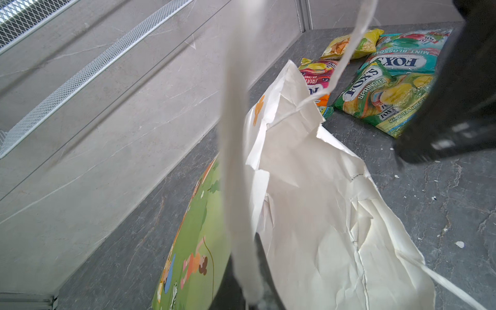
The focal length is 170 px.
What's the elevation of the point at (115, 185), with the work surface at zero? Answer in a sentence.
Its height is 76mm.

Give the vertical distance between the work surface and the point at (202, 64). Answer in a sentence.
It's 147mm up.

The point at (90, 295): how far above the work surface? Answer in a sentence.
Its height is 0mm.

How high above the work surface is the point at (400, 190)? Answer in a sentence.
Its height is 0mm.

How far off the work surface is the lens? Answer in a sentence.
It's 322mm up.

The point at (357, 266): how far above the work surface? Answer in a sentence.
Its height is 79mm.

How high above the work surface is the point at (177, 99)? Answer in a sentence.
It's 126mm up.

